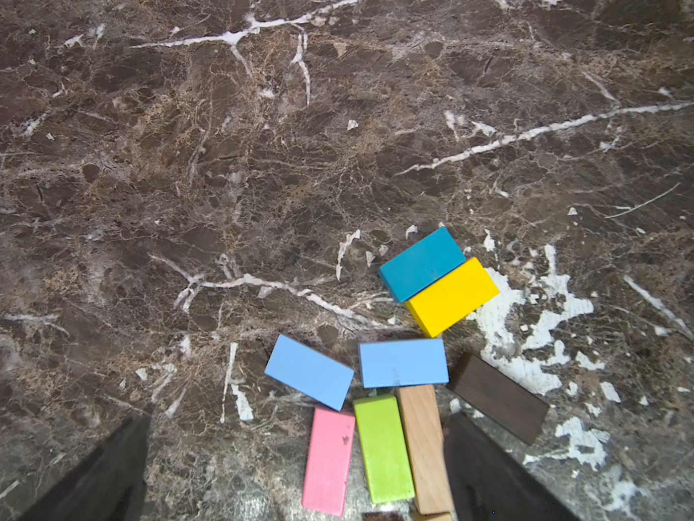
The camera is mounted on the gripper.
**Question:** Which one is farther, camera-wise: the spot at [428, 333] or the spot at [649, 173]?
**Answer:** The spot at [649, 173].

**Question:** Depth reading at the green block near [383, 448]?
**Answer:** 24.2 cm.

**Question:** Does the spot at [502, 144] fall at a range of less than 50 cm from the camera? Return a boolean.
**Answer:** True

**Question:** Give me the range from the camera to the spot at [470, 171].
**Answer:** 29.8 cm.

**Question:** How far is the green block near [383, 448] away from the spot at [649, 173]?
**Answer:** 29.6 cm.

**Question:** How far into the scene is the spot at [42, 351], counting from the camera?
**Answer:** 24.1 cm.

